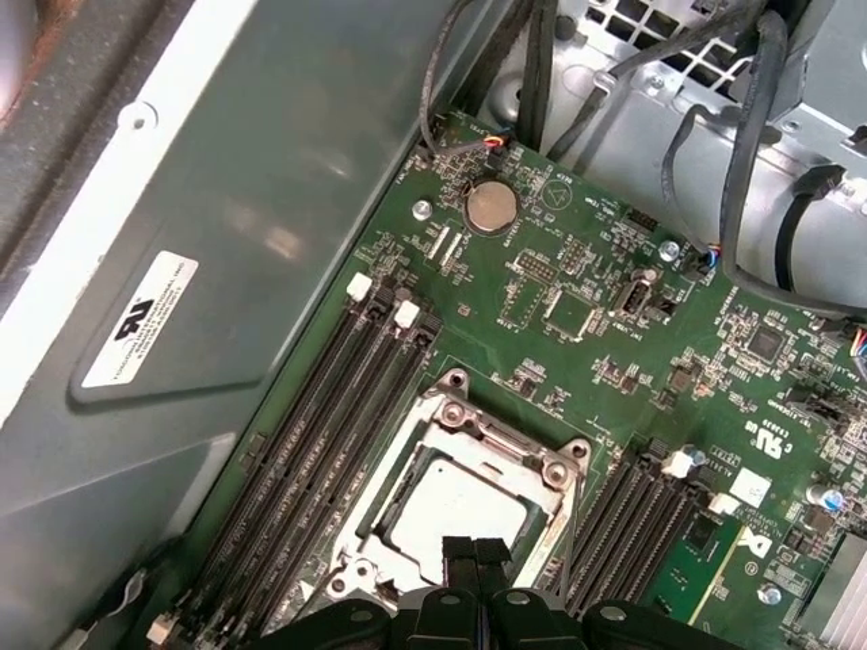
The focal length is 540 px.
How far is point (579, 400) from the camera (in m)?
0.213
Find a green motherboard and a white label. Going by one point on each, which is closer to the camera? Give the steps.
Green motherboard: at (591, 328), depth ~ 21.4 cm
White label: at (137, 331), depth ~ 10.7 cm
Comparison: 10.7 < 21.4
Closer to the camera: white label
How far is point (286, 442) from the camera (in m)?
0.212
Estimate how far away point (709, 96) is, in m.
0.226
